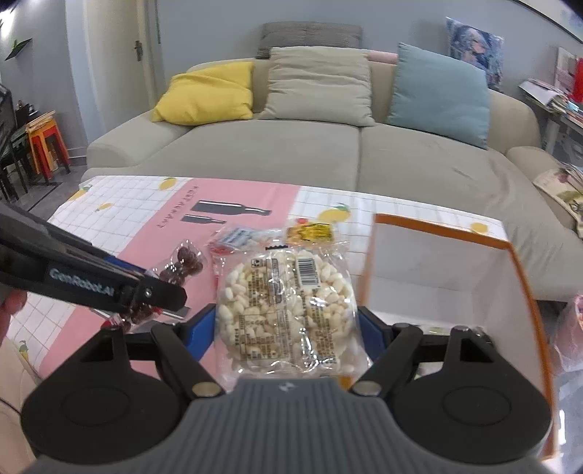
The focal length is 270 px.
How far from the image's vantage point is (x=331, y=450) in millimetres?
38

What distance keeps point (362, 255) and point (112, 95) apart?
2.78m

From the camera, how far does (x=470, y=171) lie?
2.209ft

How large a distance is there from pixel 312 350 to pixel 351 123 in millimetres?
1008

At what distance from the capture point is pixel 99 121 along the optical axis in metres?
1.88

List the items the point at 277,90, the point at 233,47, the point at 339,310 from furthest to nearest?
the point at 233,47 → the point at 277,90 → the point at 339,310

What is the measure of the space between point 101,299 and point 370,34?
149.6 cm

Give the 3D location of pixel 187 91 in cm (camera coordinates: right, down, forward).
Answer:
(-43.7, -67.6, 100.3)

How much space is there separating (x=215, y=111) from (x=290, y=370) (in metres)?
1.11

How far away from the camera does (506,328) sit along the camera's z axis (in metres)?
0.26

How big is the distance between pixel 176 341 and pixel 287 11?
5.109ft

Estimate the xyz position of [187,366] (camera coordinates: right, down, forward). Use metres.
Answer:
(-0.026, 0.032, 0.063)

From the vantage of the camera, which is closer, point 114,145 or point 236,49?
point 114,145

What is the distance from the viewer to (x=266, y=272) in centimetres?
13.2

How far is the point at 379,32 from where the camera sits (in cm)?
99.4

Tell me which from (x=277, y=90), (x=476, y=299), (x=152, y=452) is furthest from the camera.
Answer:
(x=277, y=90)

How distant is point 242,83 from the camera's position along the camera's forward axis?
1065 mm

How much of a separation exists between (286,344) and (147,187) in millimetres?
694

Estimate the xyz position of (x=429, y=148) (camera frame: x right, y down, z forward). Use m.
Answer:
(0.478, -0.327, 0.791)

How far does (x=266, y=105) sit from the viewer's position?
0.99 meters

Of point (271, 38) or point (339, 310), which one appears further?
point (271, 38)

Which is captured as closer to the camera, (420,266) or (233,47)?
(420,266)

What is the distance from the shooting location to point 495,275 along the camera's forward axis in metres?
0.32
